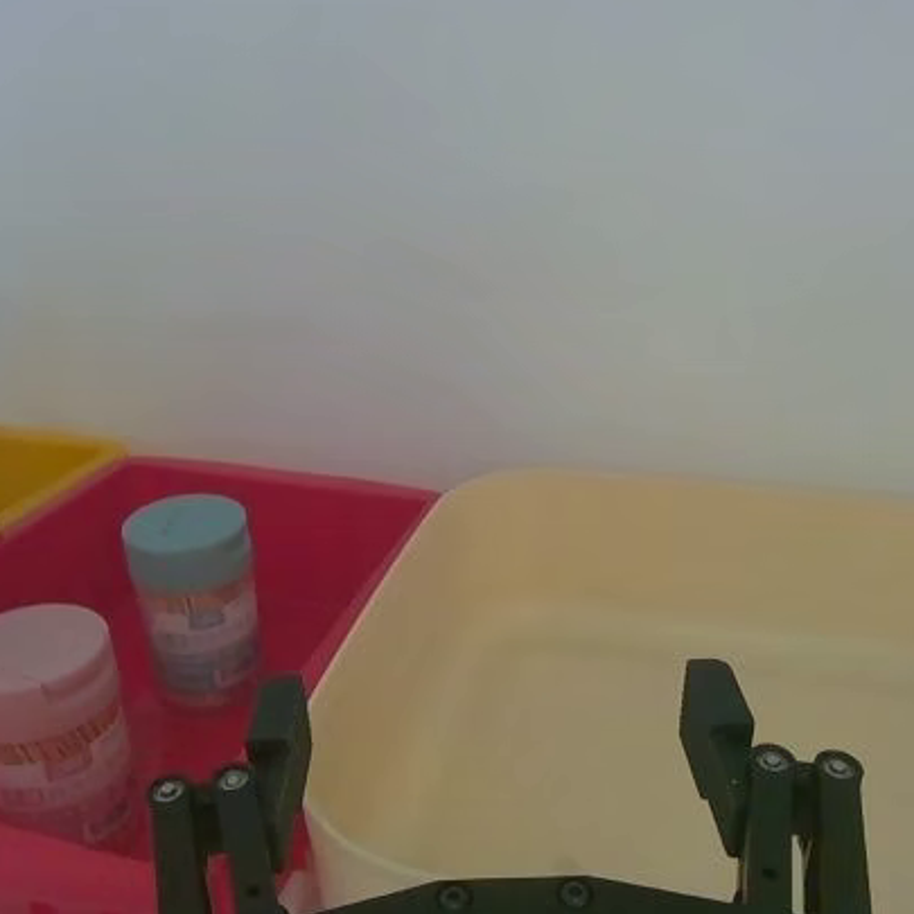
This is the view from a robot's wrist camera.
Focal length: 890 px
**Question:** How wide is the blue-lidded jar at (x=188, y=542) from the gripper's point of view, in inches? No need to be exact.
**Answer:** 2 inches

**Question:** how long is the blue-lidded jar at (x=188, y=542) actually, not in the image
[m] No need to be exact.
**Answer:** 0.09 meters

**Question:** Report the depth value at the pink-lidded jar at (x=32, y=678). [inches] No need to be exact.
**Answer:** 11 inches

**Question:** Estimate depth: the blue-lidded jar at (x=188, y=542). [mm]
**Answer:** 344 millimeters

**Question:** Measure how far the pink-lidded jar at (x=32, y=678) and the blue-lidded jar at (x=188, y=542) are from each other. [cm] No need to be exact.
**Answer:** 9 centimeters

